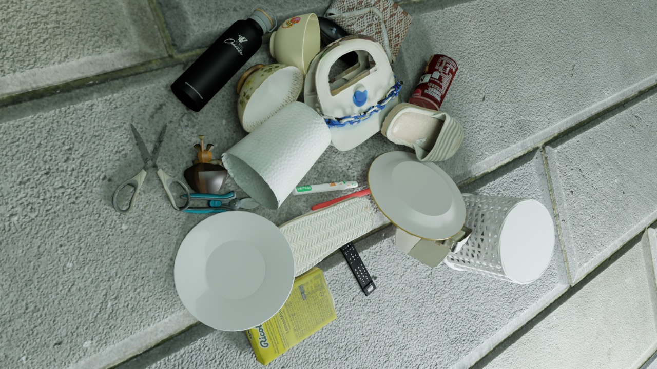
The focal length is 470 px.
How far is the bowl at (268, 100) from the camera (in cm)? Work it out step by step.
Edges: (238, 115), (301, 71)
True size parallel to the image plane ≈ 13.7 cm
Apparent size = √((301 − 238)² + (115 − 71)²) = 77 px
Distance from the camera = focal length × true size / apparent size = 470 × 13.7 / 77 = 83.6 cm
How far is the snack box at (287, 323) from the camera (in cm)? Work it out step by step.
Edges: (249, 342), (328, 289)
True size parallel to the image plane ≈ 18.2 cm
Apparent size = √((328 − 249)² + (342 − 289)²) = 95 px
Distance from the camera = focal length × true size / apparent size = 470 × 18.2 / 95 = 90.0 cm
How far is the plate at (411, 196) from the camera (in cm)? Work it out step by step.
Edges: (378, 156), (456, 234)
True size parallel to the image plane ≈ 23.0 cm
Apparent size = √((456 − 378)² + (234 − 156)²) = 110 px
Distance from the camera = focal length × true size / apparent size = 470 × 23.0 / 110 = 98.3 cm
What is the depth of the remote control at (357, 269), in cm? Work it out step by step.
Edges: (345, 244), (371, 292)
True size parallel to the image plane ≈ 11.6 cm
Apparent size = √((371 − 345)² + (292 − 244)²) = 55 px
Distance from the camera = focal length × true size / apparent size = 470 × 11.6 / 55 = 99.1 cm
